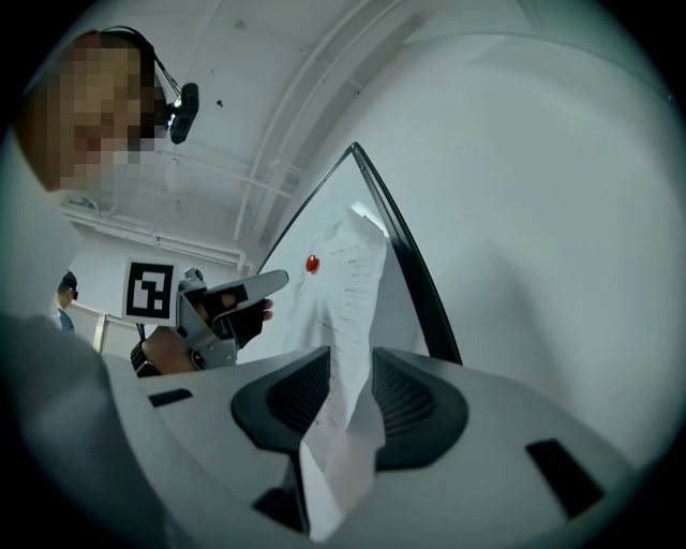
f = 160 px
Give me the depth of the spot at <384, 231>.
(a) 16 cm
(b) 31 cm
Answer: a
I'm trying to tell which is farther from the camera, the spot at <287, 280> or the spot at <326, 196>.
(a) the spot at <326, 196>
(b) the spot at <287, 280>
Answer: a
Which sits closer to the camera, the spot at <349, 391> or the spot at <311, 174>, in this frame?
(a) the spot at <311, 174>
(b) the spot at <349, 391>
Answer: b
I'm trying to figure out if the spot at <357, 174> or the spot at <322, 207> is closer to the camera. Which?
(a) the spot at <322, 207>
(b) the spot at <357, 174>
Answer: b
What's the straight distance from the spot at <326, 196> over to the spot at <357, 174>?
(a) 8 cm
(b) 5 cm
(c) 2 cm
(d) 3 cm
Answer: a
How far is it from the spot at <311, 174> over to the spot at <349, 391>?
(a) 130 cm
(b) 393 cm
(c) 272 cm
(d) 188 cm
Answer: d
